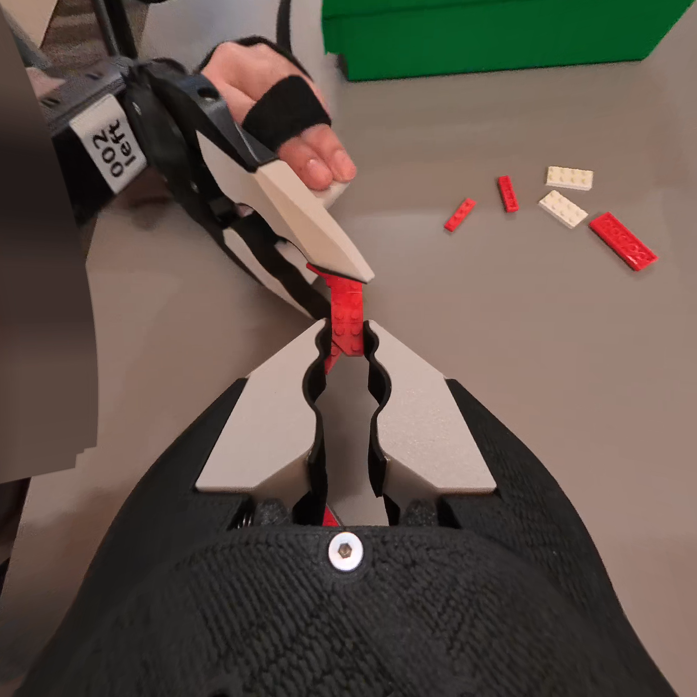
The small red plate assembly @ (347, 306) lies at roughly 14.8 centimetres from the camera.
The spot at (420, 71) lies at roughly 27.2 centimetres from the camera.
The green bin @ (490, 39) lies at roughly 24.6 centimetres from the camera.
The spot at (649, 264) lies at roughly 20.6 centimetres from the camera.
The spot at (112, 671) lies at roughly 3.8 centimetres from the camera.
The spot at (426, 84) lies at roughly 27.5 centimetres from the camera.
